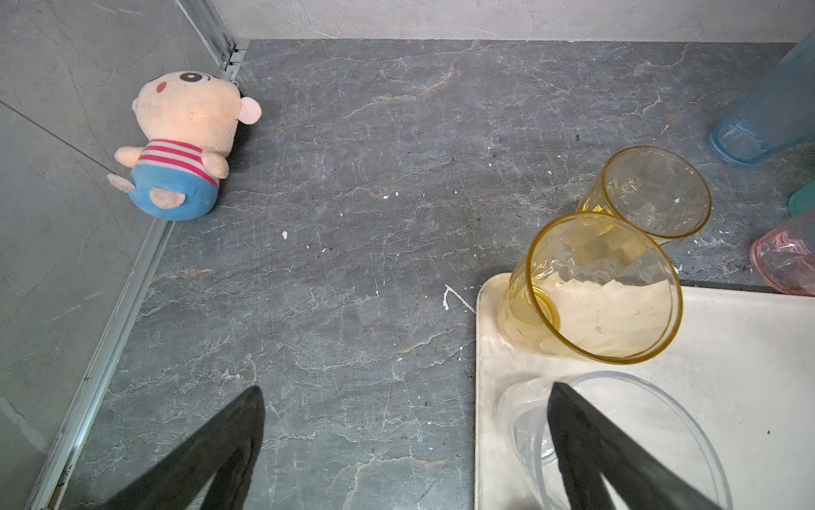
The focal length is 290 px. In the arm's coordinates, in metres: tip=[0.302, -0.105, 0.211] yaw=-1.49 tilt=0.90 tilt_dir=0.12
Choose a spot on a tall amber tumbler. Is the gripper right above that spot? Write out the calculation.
Tall amber tumbler: pixel (649, 181)
Going straight down, the gripper lands at: (415, 390)
Gap right in the image ≈ 0.223 m
Gap up in the image ≈ 0.163 m
Image right, in the arm's axes = (cos(yaw), sin(yaw)) = (cos(-1.49), sin(-1.49)) = (0.081, -0.997)
Image up, in the arm's axes = (-sin(yaw), cos(yaw)) = (0.997, 0.081)
Move = gap right * image right + gap up * image up = 0.223 * (0.081, -0.997) + 0.163 * (0.997, 0.081) = (0.181, -0.209) m
Target = tip + move = (0.302, -0.105) + (0.181, -0.209) = (0.483, -0.314) m
Distance to move = sqrt(0.181^2 + (-0.209)^2) = 0.276 m
Lined up (within 0.02 m)? 0.276 >= 0.02, so no
